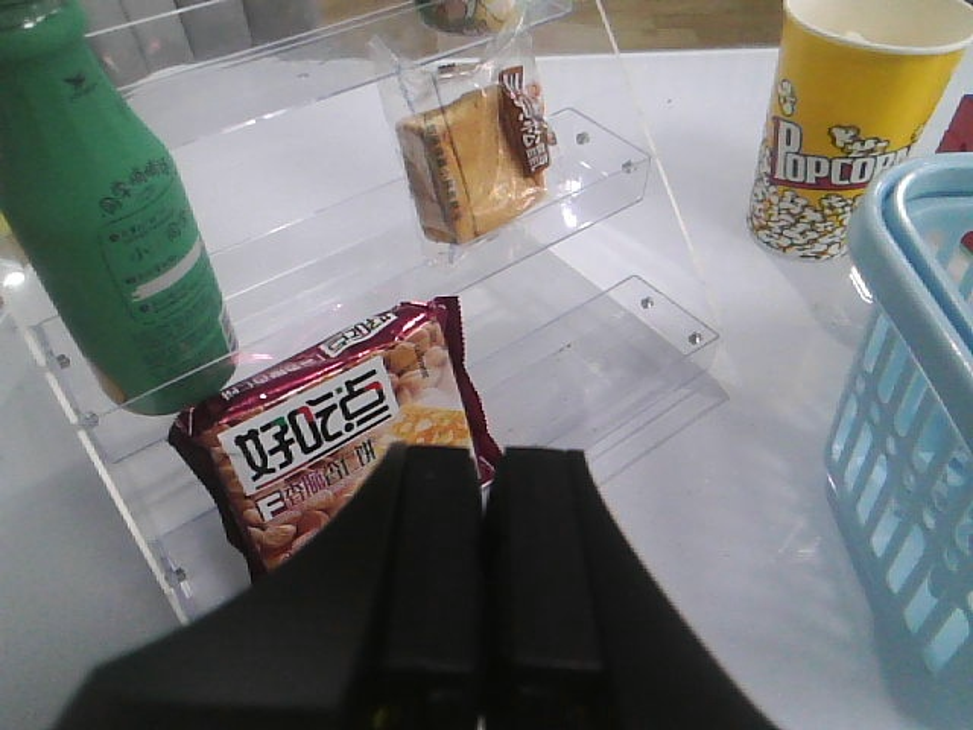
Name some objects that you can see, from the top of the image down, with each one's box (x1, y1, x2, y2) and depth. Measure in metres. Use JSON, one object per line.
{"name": "green plastic bottle", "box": [0, 0, 234, 414], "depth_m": 0.275}
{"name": "yellow popcorn bucket", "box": [748, 0, 973, 260], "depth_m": 0.468}
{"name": "packaged bread", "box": [397, 67, 550, 243], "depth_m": 0.408}
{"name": "blue plastic basket", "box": [826, 154, 973, 687], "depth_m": 0.340}
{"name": "red snack bag", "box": [169, 297, 500, 578], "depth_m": 0.332}

